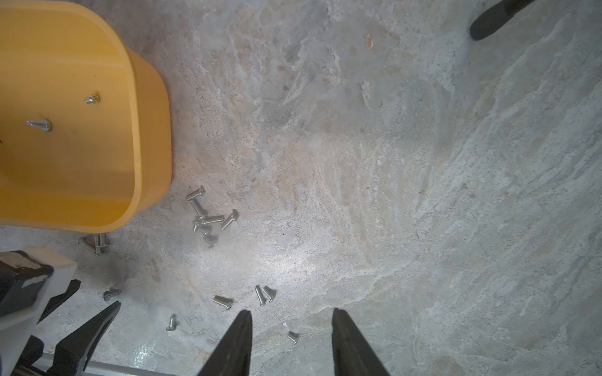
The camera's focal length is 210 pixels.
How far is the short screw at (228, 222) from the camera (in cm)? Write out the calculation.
True size ≈ 2.6 cm
Opposite edges: (223, 229), (237, 212)
Size in pixels = sqrt((237 - 223)^2 + (229 - 212)^2) = 22 px
Distance from the camera = focal length * true size / size in pixels = 210 * 2.6 / 22 = 24.8 cm
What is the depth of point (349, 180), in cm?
23.0
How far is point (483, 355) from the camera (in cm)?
25.9
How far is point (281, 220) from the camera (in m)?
0.244
